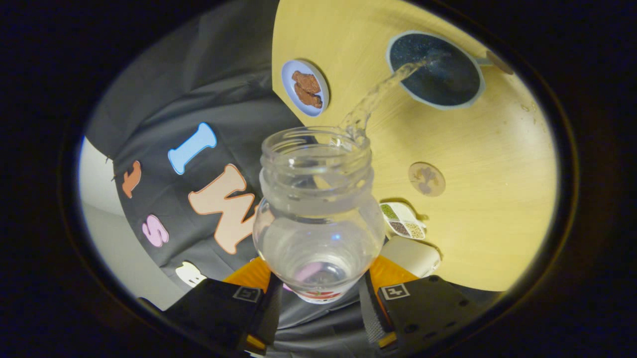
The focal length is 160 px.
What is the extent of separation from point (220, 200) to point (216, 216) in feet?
0.283

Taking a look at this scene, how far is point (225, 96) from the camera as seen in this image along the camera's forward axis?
59.5cm

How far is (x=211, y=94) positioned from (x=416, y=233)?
1.116 meters

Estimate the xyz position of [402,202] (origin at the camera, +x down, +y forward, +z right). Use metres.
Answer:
(0.051, 0.393, 0.212)

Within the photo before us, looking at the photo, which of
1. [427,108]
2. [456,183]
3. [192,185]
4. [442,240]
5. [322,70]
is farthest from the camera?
[192,185]

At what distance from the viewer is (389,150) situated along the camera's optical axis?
316mm

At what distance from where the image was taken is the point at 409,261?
1.150 feet

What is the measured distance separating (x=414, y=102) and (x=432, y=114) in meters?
0.034

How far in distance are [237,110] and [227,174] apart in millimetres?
351

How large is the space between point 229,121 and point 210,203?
43.6cm

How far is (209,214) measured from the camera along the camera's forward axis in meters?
0.585

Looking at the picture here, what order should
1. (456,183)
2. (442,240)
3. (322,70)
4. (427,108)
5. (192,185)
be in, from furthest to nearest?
1. (192,185)
2. (442,240)
3. (322,70)
4. (456,183)
5. (427,108)

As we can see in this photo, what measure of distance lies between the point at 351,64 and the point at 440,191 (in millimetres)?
321

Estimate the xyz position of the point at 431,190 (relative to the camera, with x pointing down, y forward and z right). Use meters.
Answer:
(0.011, 0.279, 0.221)

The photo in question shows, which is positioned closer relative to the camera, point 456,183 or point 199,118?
point 456,183

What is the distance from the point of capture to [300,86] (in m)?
0.354

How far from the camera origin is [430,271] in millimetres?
320

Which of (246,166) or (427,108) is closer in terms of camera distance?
(427,108)

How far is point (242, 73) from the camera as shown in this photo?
0.586 metres

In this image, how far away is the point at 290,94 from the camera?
422mm

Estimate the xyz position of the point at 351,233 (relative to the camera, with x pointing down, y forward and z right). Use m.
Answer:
(0.027, 0.075, 0.014)

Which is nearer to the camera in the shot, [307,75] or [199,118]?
[307,75]

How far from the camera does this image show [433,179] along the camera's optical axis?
0.257 m
